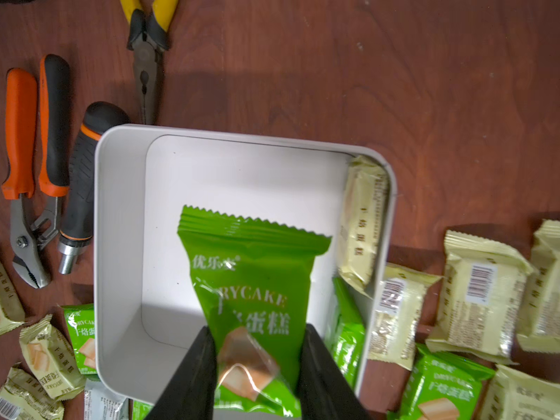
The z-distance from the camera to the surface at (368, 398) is 219 millimetres.
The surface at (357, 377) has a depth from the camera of 157 millimetres.
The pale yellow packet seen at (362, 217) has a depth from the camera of 147 millimetres.
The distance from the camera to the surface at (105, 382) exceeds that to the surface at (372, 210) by 25 millimetres.
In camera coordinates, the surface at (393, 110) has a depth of 184 millimetres.
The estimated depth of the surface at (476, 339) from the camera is 186 millimetres.
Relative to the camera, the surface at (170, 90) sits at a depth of 189 millimetres.
